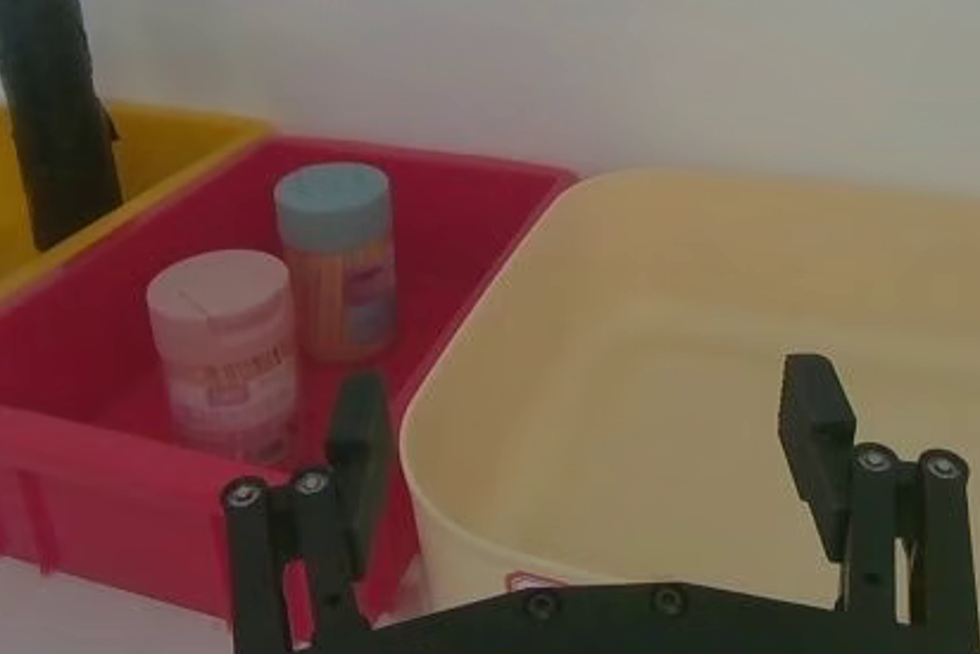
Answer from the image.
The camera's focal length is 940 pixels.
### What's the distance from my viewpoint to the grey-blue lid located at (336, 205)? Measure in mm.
388 millimeters.

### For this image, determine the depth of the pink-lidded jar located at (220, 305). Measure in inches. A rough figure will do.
12 inches.

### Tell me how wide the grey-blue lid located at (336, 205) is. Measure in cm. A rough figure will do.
5 centimeters.

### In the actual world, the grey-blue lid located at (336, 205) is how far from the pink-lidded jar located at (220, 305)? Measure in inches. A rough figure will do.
3 inches.

